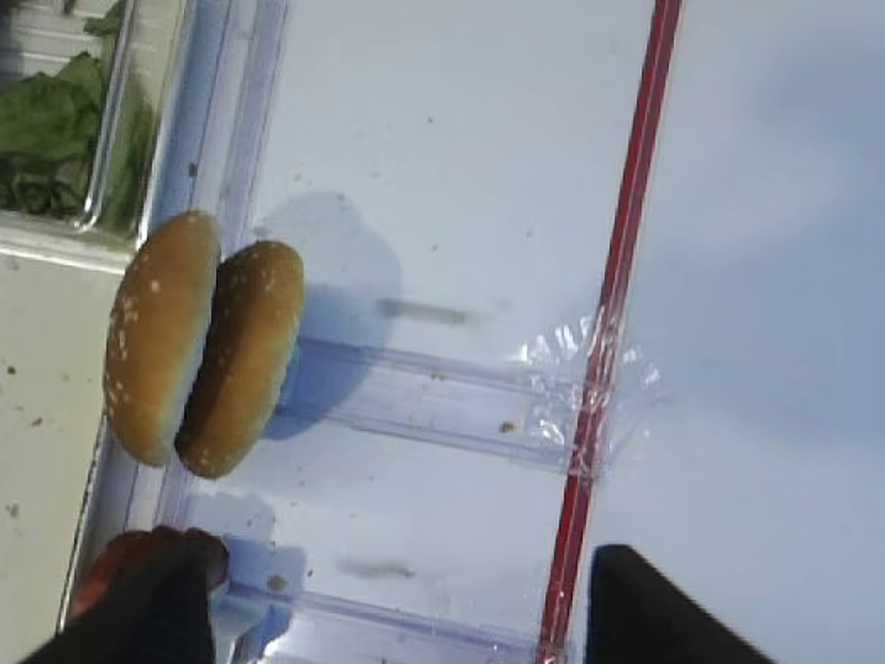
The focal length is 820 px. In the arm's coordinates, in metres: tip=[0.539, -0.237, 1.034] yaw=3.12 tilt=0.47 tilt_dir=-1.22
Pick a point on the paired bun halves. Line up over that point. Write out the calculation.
Paired bun halves: pixel (205, 359)
Going straight down, the gripper lands at: (492, 494)
Error right in the image ≈ -0.089 m
Error up in the image ≈ 0.049 m
Image right, in the arm's axes = (cos(yaw), sin(yaw)) = (cos(3.12), sin(3.12)) = (-1.000, 0.022)
Image up, in the arm's axes = (-sin(yaw), cos(yaw)) = (-0.022, -1.000)
Move = error right * image right + error up * image up = -0.089 * (-1.000, 0.022) + 0.049 * (-0.022, -1.000) = (0.088, -0.051) m
Goal = tip + move = (0.539, -0.237) + (0.088, -0.051) = (0.627, -0.288) m
Length of the move = sqrt(0.088^2 + (-0.051)^2) = 0.102 m
Already lined up (within 0.02 m)? 0.102 >= 0.02, so no
